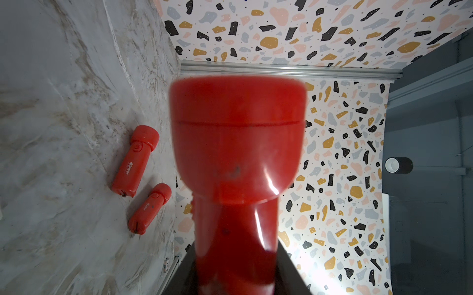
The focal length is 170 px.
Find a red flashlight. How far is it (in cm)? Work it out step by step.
Pixel: (145, 137)
Edge pixels: (120, 194), (150, 127)
Size in the image = sqrt((150 - 120)**2 + (194 - 127)**2) = 73 px
Actual size ~ 12.2 cm
Distance = focal length * actual size / size in the image = 170 * 12.2 / 73 = 28.4 cm
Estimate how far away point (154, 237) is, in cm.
43.1
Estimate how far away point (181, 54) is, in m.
0.629
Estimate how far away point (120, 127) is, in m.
0.284
